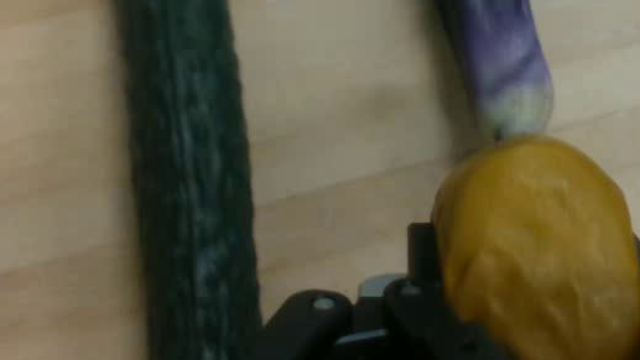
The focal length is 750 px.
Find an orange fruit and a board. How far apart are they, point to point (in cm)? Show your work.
Orange fruit: at (541, 251), depth ≈ 14.1 cm
Board: at (347, 141), depth ≈ 27.6 cm
Offset across the image ≈ 4.9 cm
Depth offset = 27.6 - 14.1 = 13.5 cm
Total distance = sqrt(offset across the image^2 + depth offset^2) = sqrt(4.9^2 + 13.5^2) = 14.4 cm
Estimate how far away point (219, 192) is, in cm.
23.9
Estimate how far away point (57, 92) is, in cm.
28.1
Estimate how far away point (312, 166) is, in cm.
27.3
